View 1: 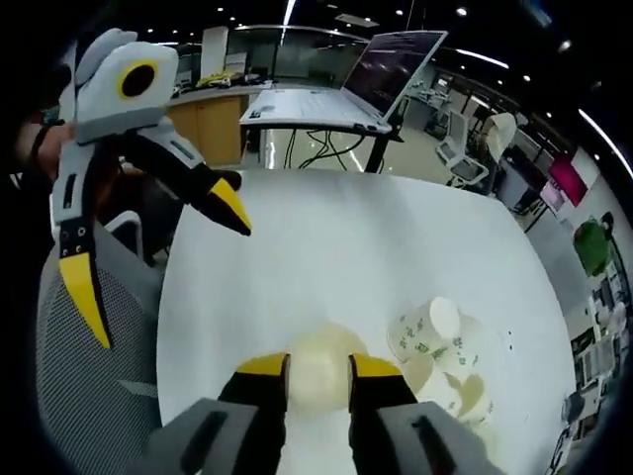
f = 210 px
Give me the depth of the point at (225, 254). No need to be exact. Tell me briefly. 0.3 m.
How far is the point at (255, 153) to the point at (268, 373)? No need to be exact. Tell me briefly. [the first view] Straight line: 1.9 m.
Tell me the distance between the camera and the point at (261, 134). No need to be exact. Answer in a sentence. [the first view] It's roughly 1.4 m from the lens.
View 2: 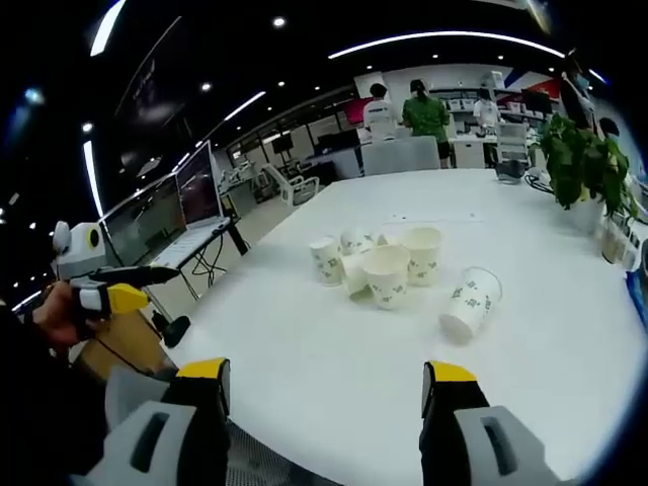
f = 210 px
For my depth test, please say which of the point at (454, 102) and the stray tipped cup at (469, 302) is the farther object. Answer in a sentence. The farther one is the point at (454, 102).
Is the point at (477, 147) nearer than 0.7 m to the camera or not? no
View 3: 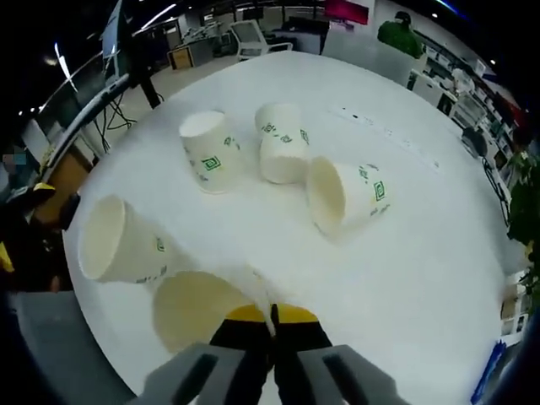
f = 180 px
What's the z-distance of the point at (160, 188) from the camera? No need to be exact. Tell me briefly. 0.2 m or so.
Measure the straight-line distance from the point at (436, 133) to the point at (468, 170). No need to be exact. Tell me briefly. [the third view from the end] About 3.4 m, straight-line.
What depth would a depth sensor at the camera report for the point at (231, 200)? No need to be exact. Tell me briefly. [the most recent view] Somewhere near 0.2 m.
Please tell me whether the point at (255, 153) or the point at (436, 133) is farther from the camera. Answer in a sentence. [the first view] The point at (436, 133) sits farther back.
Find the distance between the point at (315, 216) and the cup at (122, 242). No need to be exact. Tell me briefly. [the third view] About 0.2 m, straight-line.
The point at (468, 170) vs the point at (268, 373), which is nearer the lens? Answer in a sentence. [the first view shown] The point at (268, 373) sits closer.
